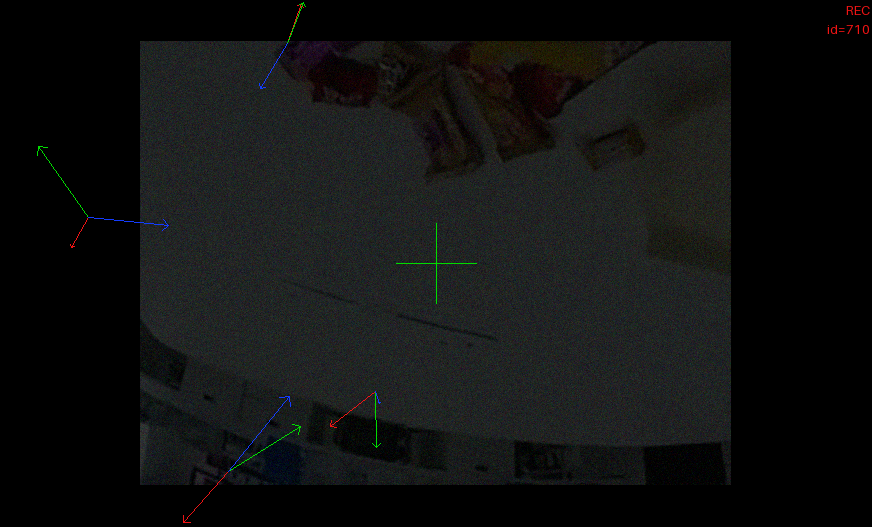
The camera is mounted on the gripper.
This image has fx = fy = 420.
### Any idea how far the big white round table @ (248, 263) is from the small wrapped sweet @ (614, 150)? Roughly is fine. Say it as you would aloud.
Four hundred nineteen millimetres.

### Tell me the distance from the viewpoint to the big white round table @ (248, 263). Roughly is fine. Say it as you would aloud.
Four hundred sixty-eight millimetres.

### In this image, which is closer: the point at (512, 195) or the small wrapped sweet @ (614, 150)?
The small wrapped sweet @ (614, 150).

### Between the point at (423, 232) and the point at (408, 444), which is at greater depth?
The point at (408, 444).

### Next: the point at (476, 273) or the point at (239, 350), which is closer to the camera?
The point at (476, 273).

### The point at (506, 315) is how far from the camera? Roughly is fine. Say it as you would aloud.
Four hundred forty-nine millimetres.

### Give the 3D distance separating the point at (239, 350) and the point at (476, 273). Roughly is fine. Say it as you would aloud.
Six hundred twenty-four millimetres.

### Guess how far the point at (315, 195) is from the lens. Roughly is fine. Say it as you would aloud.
Three hundred forty-one millimetres.

